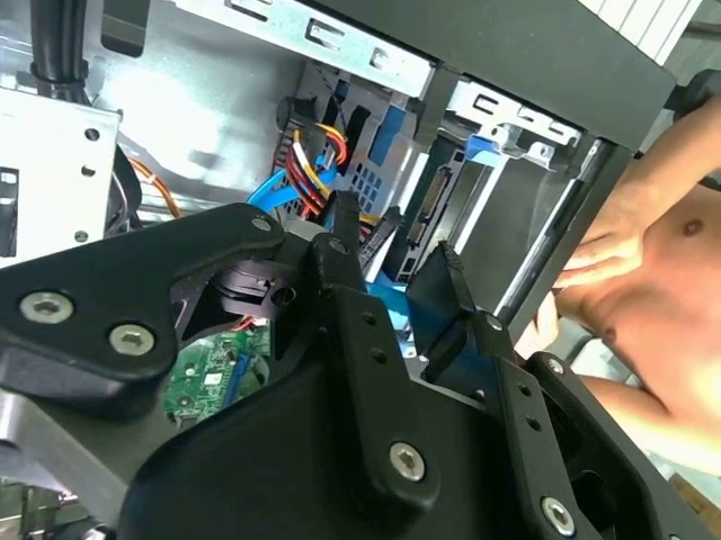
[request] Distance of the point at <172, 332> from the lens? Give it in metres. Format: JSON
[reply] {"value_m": 0.070}
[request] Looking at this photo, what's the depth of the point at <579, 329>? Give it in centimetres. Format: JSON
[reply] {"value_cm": 236.0}
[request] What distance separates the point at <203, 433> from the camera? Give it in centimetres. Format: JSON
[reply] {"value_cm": 6.1}
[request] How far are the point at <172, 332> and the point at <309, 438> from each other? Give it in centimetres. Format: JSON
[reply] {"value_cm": 2.7}
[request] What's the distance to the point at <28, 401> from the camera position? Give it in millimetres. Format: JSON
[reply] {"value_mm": 59}
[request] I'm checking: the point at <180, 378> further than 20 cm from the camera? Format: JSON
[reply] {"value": true}
